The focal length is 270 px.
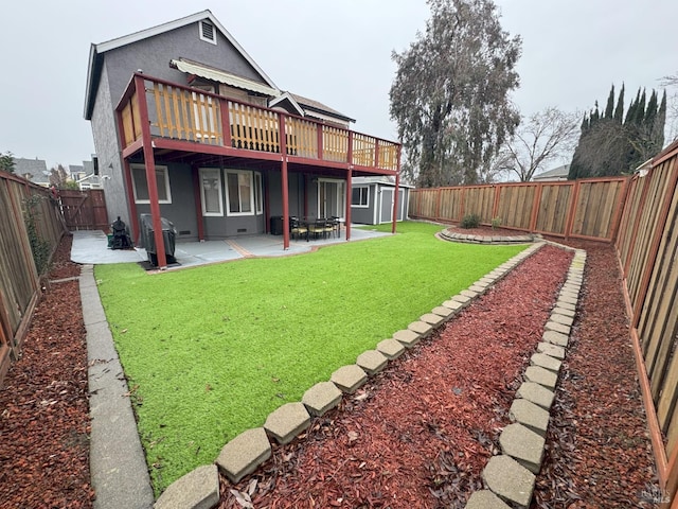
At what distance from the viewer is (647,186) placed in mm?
4590

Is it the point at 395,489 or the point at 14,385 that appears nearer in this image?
the point at 395,489

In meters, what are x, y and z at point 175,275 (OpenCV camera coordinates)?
(-3.23, 0.41, 5.39)

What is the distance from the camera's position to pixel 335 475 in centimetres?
155

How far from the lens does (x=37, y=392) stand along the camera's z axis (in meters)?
2.20

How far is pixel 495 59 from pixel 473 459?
24403mm

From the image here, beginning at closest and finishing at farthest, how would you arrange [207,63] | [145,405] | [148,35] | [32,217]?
[145,405] < [32,217] < [148,35] < [207,63]

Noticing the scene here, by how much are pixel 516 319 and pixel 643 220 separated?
270cm

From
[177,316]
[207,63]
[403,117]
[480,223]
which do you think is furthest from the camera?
[403,117]

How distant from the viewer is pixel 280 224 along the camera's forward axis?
10836mm

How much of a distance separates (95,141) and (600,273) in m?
17.6

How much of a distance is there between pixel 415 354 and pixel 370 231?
9.90 m

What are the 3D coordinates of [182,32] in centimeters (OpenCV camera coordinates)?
(-520, -739, 911)

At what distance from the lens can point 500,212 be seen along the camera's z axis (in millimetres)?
11492

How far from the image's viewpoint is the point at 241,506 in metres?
1.39

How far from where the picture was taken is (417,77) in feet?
65.7

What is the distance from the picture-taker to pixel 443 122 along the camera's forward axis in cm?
1986

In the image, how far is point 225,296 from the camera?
4.28 meters

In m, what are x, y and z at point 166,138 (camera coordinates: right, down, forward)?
(-3.66, -2.47, 5.82)

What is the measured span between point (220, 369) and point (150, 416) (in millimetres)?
606

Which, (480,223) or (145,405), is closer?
(145,405)

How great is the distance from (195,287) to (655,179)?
724cm

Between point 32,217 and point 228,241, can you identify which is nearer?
point 32,217
